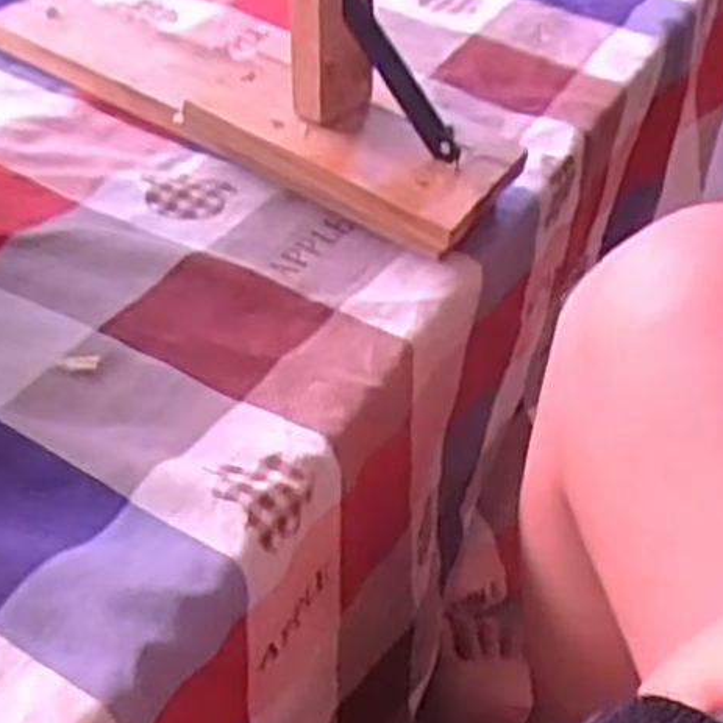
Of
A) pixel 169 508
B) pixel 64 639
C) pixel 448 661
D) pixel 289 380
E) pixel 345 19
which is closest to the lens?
pixel 64 639

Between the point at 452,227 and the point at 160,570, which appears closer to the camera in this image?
the point at 160,570

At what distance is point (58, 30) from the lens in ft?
2.238

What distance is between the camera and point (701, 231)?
0.407 m

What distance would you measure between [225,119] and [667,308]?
0.286 meters

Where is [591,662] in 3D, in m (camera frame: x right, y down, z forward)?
(0.100, 0.131, 0.480)

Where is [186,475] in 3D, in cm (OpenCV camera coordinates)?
(-6.8, 4.5, 44.6)

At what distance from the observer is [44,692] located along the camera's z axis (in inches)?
14.58

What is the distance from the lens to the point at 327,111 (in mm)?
580

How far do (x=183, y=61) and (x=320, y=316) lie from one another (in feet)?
0.706

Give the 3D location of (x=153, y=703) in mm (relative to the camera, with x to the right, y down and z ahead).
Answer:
(-71, 117, 384)

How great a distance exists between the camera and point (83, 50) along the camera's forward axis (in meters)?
0.666

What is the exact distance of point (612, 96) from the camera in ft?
2.355

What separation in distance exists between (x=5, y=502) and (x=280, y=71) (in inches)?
11.53

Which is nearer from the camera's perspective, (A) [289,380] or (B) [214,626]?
(B) [214,626]

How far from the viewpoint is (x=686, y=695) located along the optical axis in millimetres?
266

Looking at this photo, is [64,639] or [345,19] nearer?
[64,639]

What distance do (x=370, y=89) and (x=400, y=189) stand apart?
0.060 meters

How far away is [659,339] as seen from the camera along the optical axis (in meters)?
0.383

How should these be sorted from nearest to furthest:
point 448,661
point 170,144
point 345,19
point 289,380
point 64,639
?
point 64,639, point 289,380, point 345,19, point 170,144, point 448,661

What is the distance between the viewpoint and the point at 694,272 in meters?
0.388

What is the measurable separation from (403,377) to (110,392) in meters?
0.127

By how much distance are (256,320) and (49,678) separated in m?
0.202
